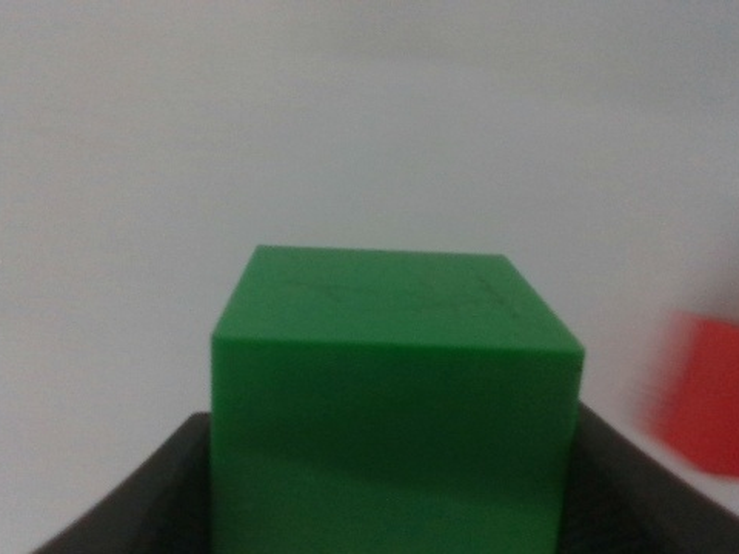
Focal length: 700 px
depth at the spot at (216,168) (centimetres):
25
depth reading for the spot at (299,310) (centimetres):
11
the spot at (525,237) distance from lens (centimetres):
26
